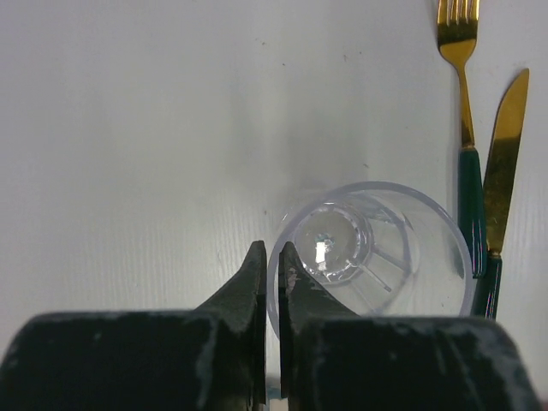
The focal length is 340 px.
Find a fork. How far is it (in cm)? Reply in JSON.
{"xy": [457, 23], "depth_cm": 20.1}
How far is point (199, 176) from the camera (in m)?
0.224
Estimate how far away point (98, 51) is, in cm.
21.9
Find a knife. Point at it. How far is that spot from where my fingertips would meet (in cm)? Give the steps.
Where the fingertips would meet: at (273, 248), depth: about 14.9 cm
Knife: at (497, 184), depth: about 21.0 cm
Forward = object depth - fingertip depth = 21.0 - 14.9 = 6.1 cm
Right of the fingertips: about 14.1 cm
Down from the fingertips: about -3.2 cm
Distance = sqrt(forward^2 + right^2 + down^2) = sqrt(6.1^2 + 14.1^2 + (-3.2)^2) = 15.7 cm
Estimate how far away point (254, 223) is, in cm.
22.4
